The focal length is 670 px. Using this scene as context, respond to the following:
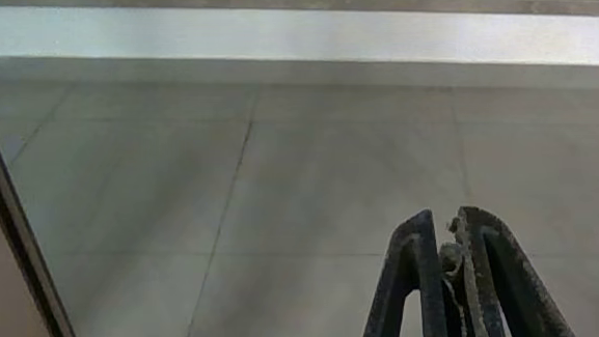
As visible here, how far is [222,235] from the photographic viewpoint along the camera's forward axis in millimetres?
1469

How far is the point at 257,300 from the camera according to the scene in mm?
1319

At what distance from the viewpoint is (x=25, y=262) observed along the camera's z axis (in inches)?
25.31

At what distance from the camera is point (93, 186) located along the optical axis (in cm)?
163.5

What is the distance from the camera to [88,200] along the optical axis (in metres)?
1.604
